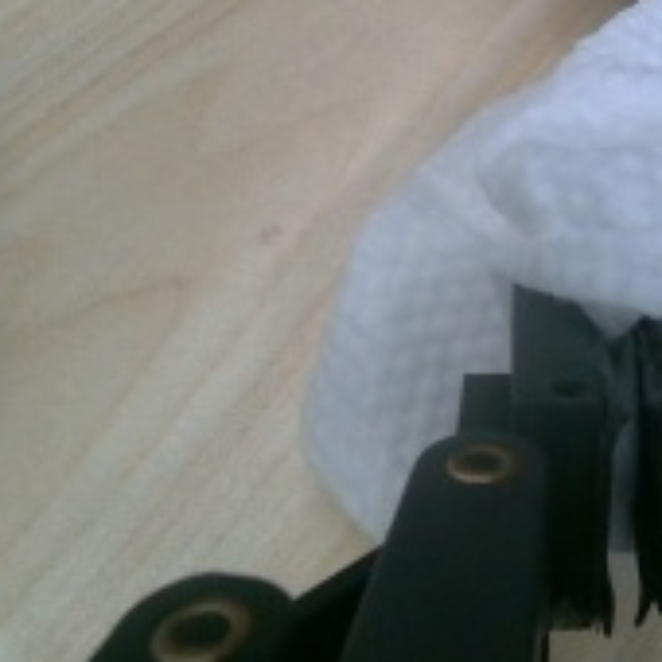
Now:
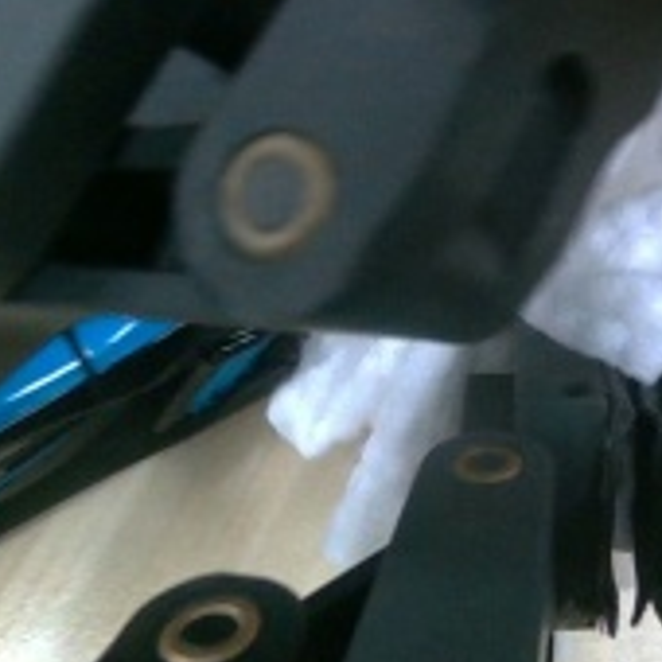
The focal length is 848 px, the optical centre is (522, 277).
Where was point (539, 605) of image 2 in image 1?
on the gripper
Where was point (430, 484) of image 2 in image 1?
on the gripper
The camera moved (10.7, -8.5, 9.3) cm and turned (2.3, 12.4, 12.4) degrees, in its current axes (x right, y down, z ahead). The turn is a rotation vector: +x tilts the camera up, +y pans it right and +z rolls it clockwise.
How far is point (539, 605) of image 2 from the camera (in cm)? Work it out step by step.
Match in image 1: it moves with the camera, so can't triangulate
Depth by eye ≈ 5.5 cm
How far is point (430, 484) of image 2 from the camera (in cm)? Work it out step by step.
Match in image 1: it moves with the camera, so can't triangulate
Depth by eye ≈ 6.8 cm
